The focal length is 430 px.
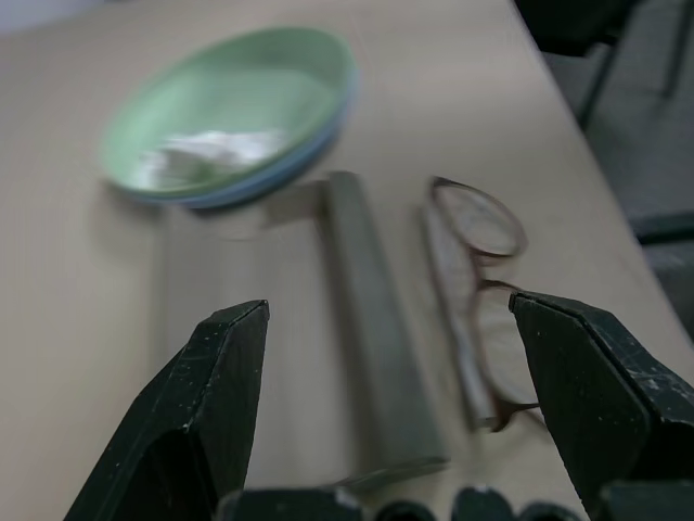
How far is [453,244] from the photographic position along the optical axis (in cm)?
22.0

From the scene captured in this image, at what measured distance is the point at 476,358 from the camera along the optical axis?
0.19 metres

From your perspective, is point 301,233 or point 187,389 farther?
point 301,233

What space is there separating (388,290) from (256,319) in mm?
109

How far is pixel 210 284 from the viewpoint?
0.791ft

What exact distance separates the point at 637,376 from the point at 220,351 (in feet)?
0.21

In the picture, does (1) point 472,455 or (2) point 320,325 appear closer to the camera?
(1) point 472,455

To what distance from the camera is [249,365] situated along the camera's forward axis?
8.7 centimetres

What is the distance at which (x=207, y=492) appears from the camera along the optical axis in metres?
0.06

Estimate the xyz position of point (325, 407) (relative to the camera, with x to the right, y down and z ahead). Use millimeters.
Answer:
(-10, 63, 185)

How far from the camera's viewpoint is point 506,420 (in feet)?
0.56

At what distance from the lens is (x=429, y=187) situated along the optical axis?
24.5cm

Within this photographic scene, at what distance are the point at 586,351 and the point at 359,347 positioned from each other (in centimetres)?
12.9

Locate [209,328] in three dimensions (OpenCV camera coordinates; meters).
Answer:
(-0.026, 0.012, 0.079)

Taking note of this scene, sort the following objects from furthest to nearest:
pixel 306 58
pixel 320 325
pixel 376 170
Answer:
pixel 306 58, pixel 376 170, pixel 320 325

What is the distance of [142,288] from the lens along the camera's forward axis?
0.26 meters

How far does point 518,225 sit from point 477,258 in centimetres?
2.9

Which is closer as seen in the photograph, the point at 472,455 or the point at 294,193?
the point at 472,455

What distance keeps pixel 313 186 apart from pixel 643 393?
0.709 feet

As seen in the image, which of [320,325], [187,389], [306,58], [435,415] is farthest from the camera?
[306,58]

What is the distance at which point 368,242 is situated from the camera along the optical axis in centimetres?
21.6

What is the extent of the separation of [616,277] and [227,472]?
7.52 inches

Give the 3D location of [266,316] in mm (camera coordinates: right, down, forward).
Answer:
(-21, 14, 107)
